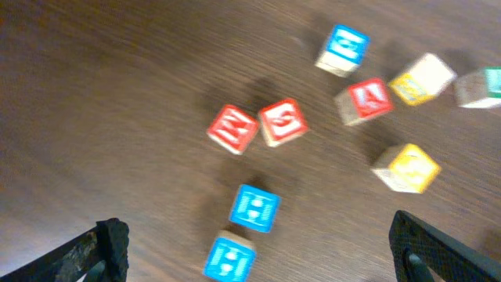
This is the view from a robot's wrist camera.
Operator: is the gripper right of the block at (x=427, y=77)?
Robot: Nope
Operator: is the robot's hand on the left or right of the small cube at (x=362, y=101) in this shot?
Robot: left
